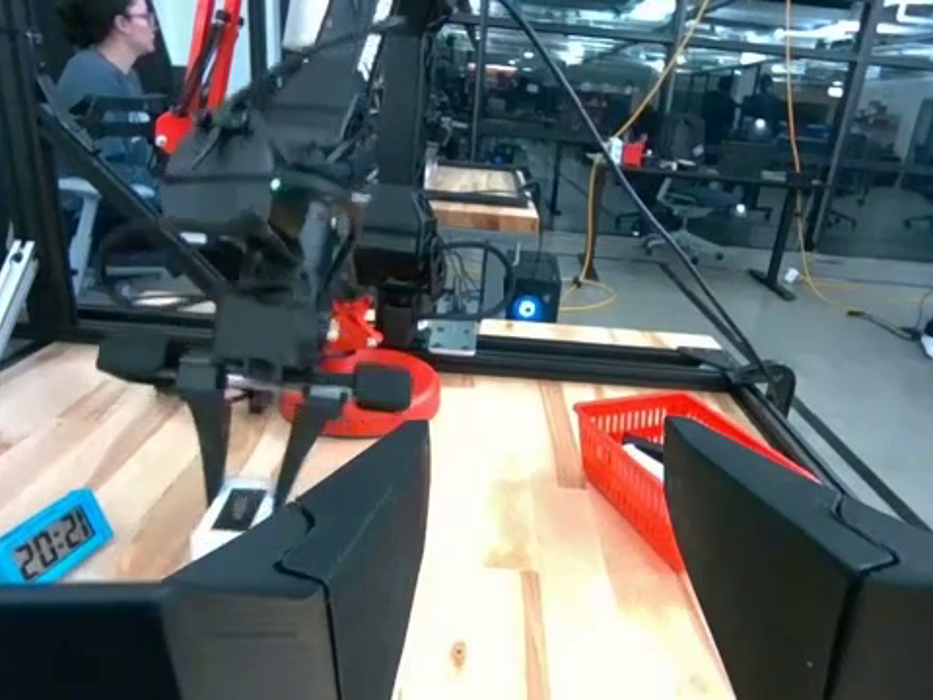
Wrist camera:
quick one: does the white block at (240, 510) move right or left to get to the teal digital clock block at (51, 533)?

left

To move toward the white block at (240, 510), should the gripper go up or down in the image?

down

